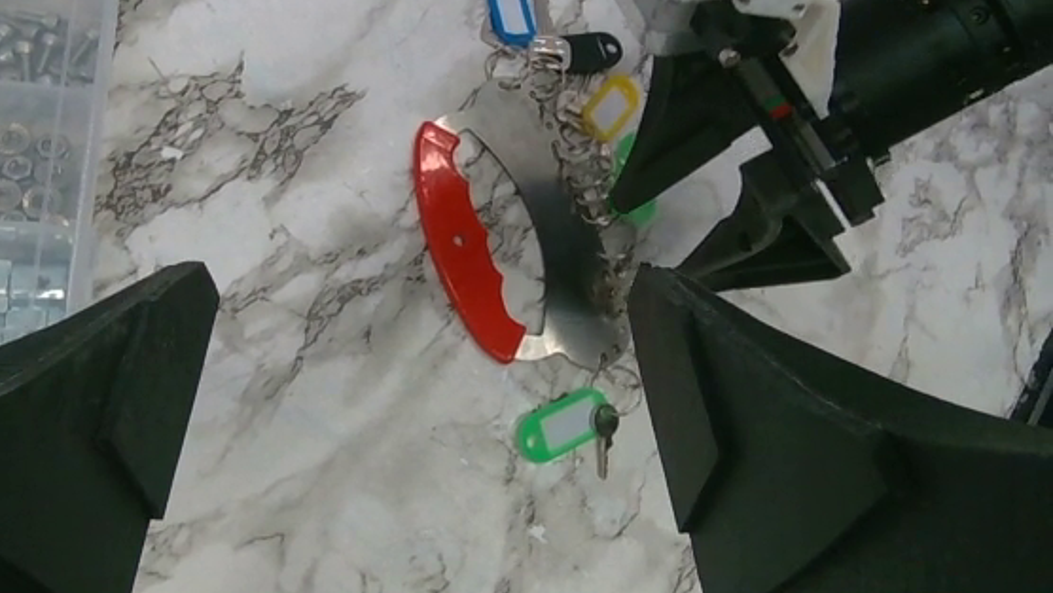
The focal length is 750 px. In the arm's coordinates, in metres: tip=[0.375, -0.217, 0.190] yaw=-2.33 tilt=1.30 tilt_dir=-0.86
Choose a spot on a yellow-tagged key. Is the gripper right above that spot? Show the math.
Yellow-tagged key: pixel (612, 105)
Going straight down, the gripper lands at: (284, 397)
Gap right in the picture ≈ 0.163 m
Gap up in the picture ≈ 0.163 m
Picture right, in the arm's axes = (cos(yaw), sin(yaw)) = (cos(-2.33), sin(-2.33)) = (-0.688, -0.725)
Picture up, in the arm's axes = (-sin(yaw), cos(yaw)) = (0.725, -0.688)
Move = gap right × picture right + gap up × picture up = 0.163 × (-0.688, -0.725) + 0.163 × (0.725, -0.688) = (0.006, -0.230) m
New position = tip + move = (0.375, -0.217) + (0.006, -0.230) = (0.381, -0.447) m
Length of the move = √(0.006² + (-0.230)²) = 0.230 m
Lined up (within 0.02 m)? 0.230 ≥ 0.02, so no
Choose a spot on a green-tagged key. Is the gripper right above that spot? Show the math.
Green-tagged key: pixel (557, 427)
Going straight down, the gripper lands at: (284, 397)
Gap right in the picture ≈ 0.122 m
Gap up in the picture ≈ -0.007 m
Picture right, in the arm's axes = (cos(yaw), sin(yaw)) = (cos(-2.33), sin(-2.33)) = (-0.688, -0.725)
Picture up, in the arm's axes = (-sin(yaw), cos(yaw)) = (0.725, -0.688)
Move = gap right × picture right + gap up × picture up = 0.122 × (-0.688, -0.725) + (-0.007) × (0.725, -0.688) = (-0.089, -0.084) m
New position = tip + move = (0.375, -0.217) + (-0.089, -0.084) = (0.286, -0.301) m
Length of the move = √((-0.089)² + (-0.084)²) = 0.122 m
Lined up (within 0.02 m)? 0.122 ≥ 0.02, so no
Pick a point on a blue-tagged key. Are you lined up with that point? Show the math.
Blue-tagged key: pixel (512, 19)
Going straight down, the gripper lands at: (284, 397)
Gap right in the picture ≈ 0.102 m
Gap up in the picture ≈ 0.202 m
Picture right, in the arm's axes = (cos(yaw), sin(yaw)) = (cos(-2.33), sin(-2.33)) = (-0.688, -0.725)
Picture up, in the arm's axes = (-sin(yaw), cos(yaw)) = (0.725, -0.688)
Move = gap right × picture right + gap up × picture up = 0.102 × (-0.688, -0.725) + 0.202 × (0.725, -0.688) = (0.076, -0.213) m
New position = tip + move = (0.375, -0.217) + (0.076, -0.213) = (0.451, -0.430) m
Length of the move = √(0.076² + (-0.213)²) = 0.226 m
Lined up (within 0.02 m)? 0.226 ≥ 0.02, so no
